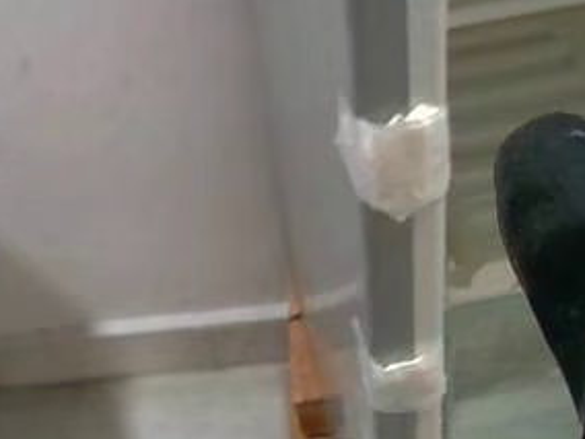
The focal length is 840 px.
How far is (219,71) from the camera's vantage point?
80.1cm

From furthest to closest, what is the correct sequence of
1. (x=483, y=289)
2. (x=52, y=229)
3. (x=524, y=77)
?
1. (x=52, y=229)
2. (x=524, y=77)
3. (x=483, y=289)

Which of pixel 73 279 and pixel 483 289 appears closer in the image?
pixel 483 289

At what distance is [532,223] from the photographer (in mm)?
93

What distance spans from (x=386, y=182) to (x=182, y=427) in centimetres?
74.3

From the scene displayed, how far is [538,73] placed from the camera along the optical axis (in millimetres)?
586

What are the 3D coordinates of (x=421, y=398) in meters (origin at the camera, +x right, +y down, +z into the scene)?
(0.057, 0.080, 0.398)

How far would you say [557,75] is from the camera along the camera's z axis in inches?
22.91

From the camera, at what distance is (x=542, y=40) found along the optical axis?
614mm

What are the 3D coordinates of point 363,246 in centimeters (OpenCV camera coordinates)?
(2.6, 1.0, 32.6)

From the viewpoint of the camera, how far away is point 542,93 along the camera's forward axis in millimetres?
568

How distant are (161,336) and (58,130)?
0.297m

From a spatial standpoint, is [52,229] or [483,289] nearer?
[483,289]

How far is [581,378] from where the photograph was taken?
0.086 metres

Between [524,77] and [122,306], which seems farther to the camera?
[122,306]

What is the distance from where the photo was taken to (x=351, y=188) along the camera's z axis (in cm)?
31.6

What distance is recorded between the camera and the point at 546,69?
1.931ft

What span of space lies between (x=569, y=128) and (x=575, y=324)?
0.97 inches

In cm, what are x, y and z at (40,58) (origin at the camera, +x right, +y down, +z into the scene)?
(-24.0, -15.2, 77.2)

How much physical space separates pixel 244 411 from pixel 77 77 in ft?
1.440

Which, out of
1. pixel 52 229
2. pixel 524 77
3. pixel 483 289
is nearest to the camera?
pixel 483 289

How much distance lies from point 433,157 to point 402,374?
11.8 cm

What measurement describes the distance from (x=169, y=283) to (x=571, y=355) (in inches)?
35.11
